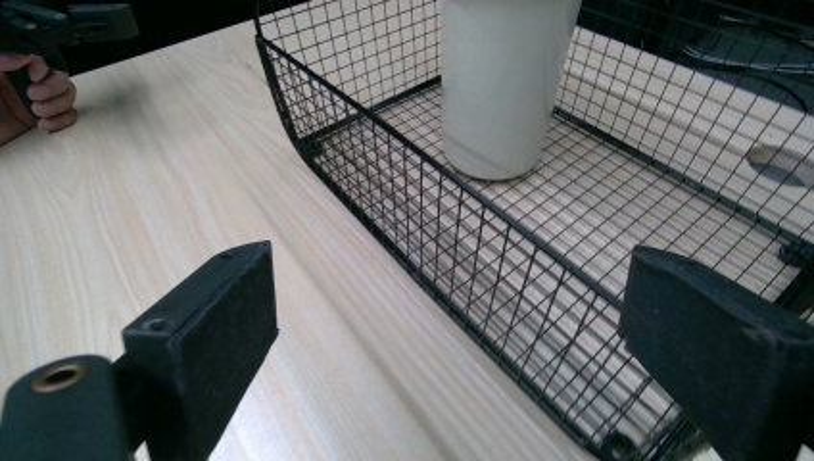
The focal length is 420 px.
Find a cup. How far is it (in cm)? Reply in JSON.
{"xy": [503, 77], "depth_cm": 24.5}
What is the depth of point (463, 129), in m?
0.286
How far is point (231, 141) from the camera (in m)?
0.372
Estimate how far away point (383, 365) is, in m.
0.230
